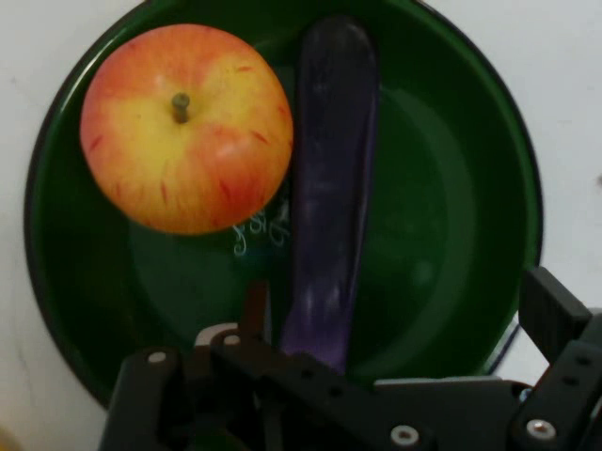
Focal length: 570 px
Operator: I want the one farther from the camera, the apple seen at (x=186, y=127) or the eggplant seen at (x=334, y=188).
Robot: eggplant
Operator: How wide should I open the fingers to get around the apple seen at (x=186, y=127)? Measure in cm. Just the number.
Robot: 7.9
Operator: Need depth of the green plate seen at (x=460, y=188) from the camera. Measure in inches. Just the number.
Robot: 10.5
